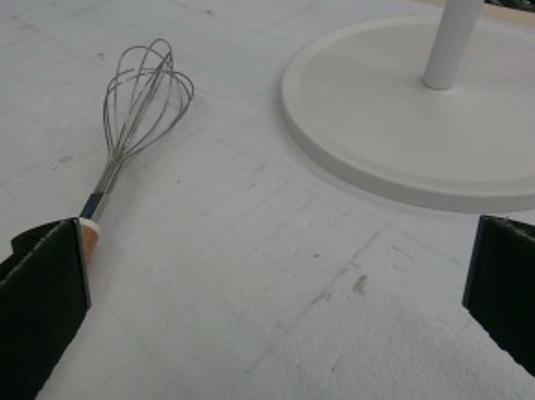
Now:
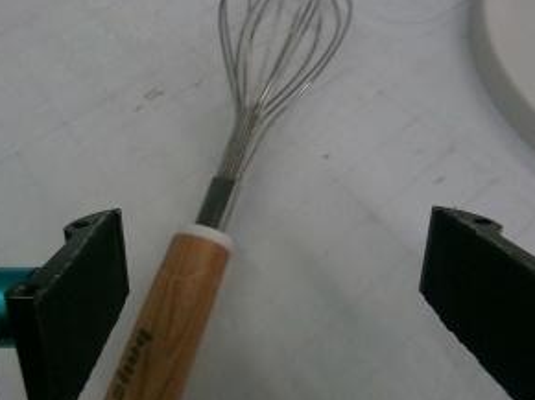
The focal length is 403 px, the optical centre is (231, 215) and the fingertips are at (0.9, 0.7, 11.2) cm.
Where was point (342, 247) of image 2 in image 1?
[185, 231]
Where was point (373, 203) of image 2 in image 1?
[207, 204]
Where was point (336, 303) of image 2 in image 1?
[178, 264]
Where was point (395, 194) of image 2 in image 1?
[222, 197]
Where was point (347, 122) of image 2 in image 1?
[194, 159]
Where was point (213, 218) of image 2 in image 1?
[88, 214]
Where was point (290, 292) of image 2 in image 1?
[147, 262]
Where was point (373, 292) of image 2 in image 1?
[203, 253]
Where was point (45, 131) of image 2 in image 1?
out of view
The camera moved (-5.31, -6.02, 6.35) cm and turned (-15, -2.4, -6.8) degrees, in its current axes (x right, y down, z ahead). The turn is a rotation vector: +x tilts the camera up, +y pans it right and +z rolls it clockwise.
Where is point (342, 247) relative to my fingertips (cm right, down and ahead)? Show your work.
In image 1: (185, 231)
Lens distortion: small
With the camera's turn undone = (185, 231) rotated by (15, 2.4, 6.8) degrees = (206, 120)
Disparity in x = 206 − 342 = -136 px
Pixels from centre = 206 − 231 = -25 px
Depth = (focal length × move right − pixels from centre × move ahead) ÷ disparity = (403 × (-5.31) − (-25) × 6.35) ÷ (-136) = (-2139.93 − (-158.75)) ÷ (-136) = -1981.18 ÷ (-136) = 14.6 cm
Right of the camera = (x − centre x) × depth ÷ focal length = (342 − 231) × 14.6 ÷ 403 = 4.0 cm
Down from the camera = (y − centre y) × depth ÷ focal length = (247 − 215) × 14.6 ÷ 403 = 1.2 cm
From the fingertips = (right, down, depth) − fingertips = (4.0, 1.2, 14.6) − (0.9, 0.7, 11.2) = (3.1, 0.5, 3.4) cm
Between the fingers? no
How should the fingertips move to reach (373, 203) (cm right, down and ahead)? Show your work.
In image 1: (207, 204)
Lens distortion: small
With the camera's turn undone = (207, 204) rotated by (15, 2.4, 6.8) degrees = (231, 94)
Disparity in x = 231 − 373 = -142 px
Pixels from centre = 231 − 231 = 0 px
Depth = (focal length × move right − pixels from centre × move ahead) ÷ disparity = (403 × (-5.31) − 0 × 6.35) ÷ (-142) = (-2139.93 − 0) ÷ (-142) = -2139.93 ÷ (-142) = 15.1 cm
Right of the camera = (x − centre x) × depth ÷ focal length = (373 − 231) × 15.1 ÷ 403 = 5.3 cm
Down from the camera = (y − centre y) × depth ÷ focal length = (203 − 215) × 15.1 ÷ 403 = -0.4 cm
From the fingertips = (right, down, depth) − fingertips = (5.3, -0.4, 15.1) − (0.9, 0.7, 11.2) = (4.4, -1.1, 3.9) cm
Between the fingers? no
